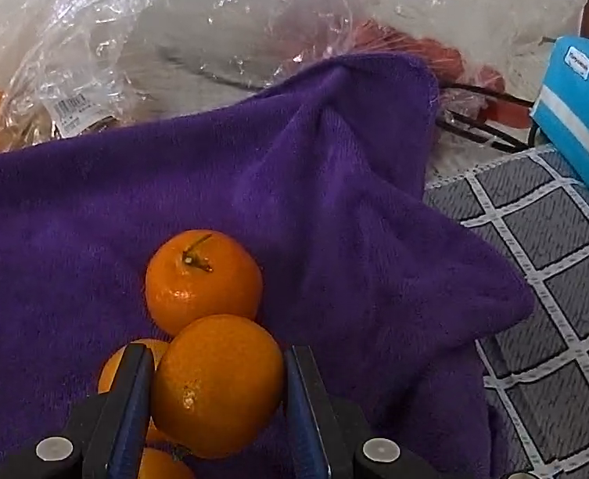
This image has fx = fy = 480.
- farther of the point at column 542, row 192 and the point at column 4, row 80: the point at column 4, row 80
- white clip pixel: no white clip in view
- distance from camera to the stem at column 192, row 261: 16 cm
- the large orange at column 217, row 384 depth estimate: 10 cm
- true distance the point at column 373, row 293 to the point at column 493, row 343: 6 cm
